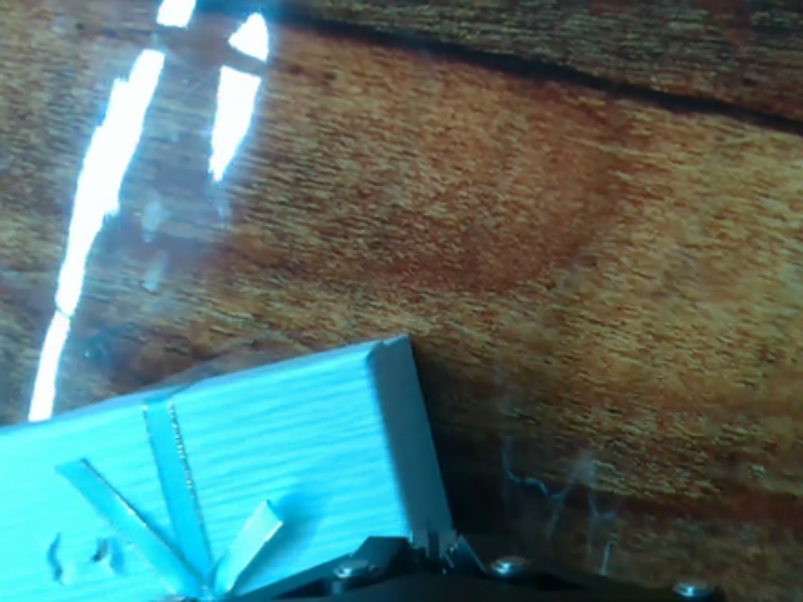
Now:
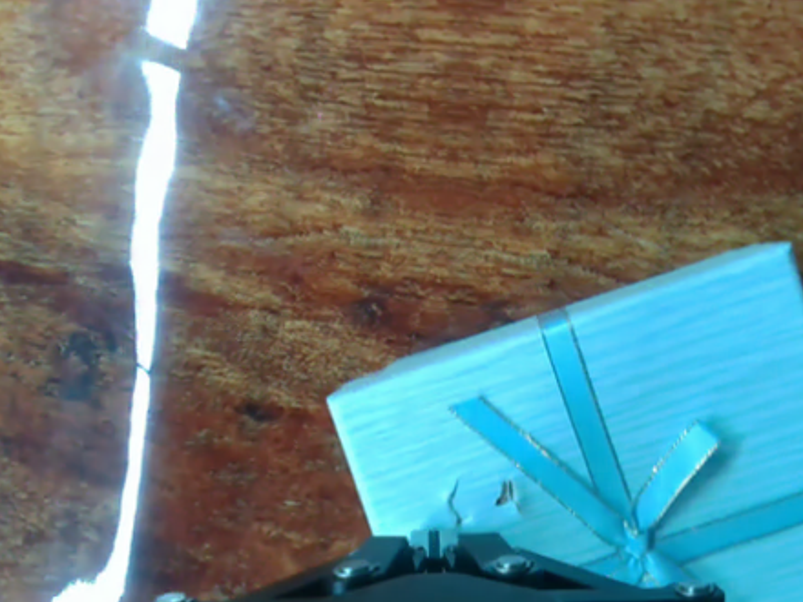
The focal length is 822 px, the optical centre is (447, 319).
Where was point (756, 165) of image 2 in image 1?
[432, 260]
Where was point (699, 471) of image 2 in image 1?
[264, 548]
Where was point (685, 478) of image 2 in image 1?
[253, 553]
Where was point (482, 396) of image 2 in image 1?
[86, 460]
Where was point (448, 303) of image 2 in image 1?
[164, 351]
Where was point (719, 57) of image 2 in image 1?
[407, 158]
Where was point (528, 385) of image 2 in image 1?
[127, 454]
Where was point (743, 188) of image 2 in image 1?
[420, 280]
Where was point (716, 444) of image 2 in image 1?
[280, 524]
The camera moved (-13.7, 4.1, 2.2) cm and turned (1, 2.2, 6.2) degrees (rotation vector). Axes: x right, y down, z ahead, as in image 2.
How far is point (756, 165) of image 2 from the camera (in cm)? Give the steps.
Match in image 1: (432, 260)
Lens distortion: small
With the camera's turn undone = (432, 260) rotated by (-1, -2.2, -6.2) degrees = (395, 278)
Disparity in x = 395 − 756 = -361 px
Pixels from centre = 395 − 447 = -52 px
Depth = (focal length × move right − pixels from centre × move ahead) / disparity = (822 × (-13.7) − (-52) × 2.2) / (-361) = (-11261.4 − (-114.4)) / (-361) = -11147 / (-361) = 30.9 cm
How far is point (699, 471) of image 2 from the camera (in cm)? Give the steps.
Match in image 1: (264, 548)
Lens distortion: small
With the camera's turn undone = (264, 548) rotated by (-1, -2.2, -6.2) degrees = (257, 586)
Disparity in x = 257 − 699 = -442 px
Pixels from centre = 257 − 447 = -190 px
Depth = (focal length × move right − pixels from centre × move ahead) / disparity = (822 × (-13.7) − (-190) × 2.2) / (-442) = (-11261.4 − (-418)) / (-442) = -10843.4 / (-442) = 24.5 cm
